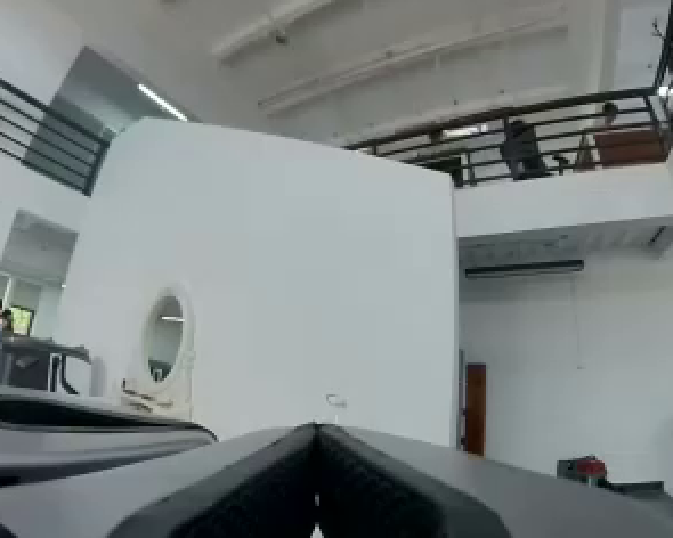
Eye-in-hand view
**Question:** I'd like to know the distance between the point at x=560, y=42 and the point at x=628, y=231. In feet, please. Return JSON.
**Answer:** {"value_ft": 11.5}

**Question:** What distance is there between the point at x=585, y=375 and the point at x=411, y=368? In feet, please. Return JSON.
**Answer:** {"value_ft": 9.3}

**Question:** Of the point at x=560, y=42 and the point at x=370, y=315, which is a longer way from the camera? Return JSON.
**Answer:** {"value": "point at x=560, y=42"}

